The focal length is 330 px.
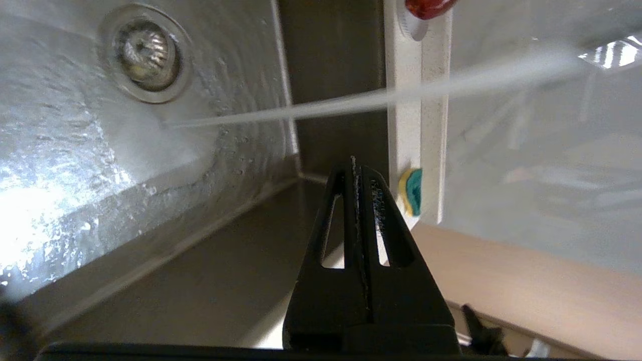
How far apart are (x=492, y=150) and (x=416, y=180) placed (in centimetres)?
14.4

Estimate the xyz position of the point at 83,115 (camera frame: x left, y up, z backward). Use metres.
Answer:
(0.270, 0.080, -0.364)

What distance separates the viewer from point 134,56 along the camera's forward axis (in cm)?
39.7

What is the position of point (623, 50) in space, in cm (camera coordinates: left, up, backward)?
(-40.6, 18.3, -43.6)

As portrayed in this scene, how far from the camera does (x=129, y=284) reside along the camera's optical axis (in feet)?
1.394

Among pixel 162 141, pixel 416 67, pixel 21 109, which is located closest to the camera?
pixel 21 109

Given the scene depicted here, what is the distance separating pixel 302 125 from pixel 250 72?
0.134m

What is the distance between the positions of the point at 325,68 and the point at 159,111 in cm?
27.1

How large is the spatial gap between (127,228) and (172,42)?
0.253 m

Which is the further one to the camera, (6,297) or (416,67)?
(416,67)

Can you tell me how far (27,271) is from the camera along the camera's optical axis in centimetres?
34.1

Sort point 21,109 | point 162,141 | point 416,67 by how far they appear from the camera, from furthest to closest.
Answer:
1. point 416,67
2. point 162,141
3. point 21,109

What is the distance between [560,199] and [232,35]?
1.973 ft

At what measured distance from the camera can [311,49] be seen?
21.59 inches

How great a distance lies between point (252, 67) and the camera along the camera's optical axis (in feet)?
1.801

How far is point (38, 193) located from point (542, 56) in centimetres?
68.1

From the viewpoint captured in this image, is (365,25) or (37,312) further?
(365,25)

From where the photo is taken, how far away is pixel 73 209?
0.368 metres

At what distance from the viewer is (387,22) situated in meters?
0.482

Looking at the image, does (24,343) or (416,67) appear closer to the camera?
(24,343)

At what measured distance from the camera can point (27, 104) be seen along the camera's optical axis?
12.67 inches

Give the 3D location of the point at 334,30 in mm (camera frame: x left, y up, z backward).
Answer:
(-19, 247, -515)

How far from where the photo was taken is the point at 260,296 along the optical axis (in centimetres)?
40.0
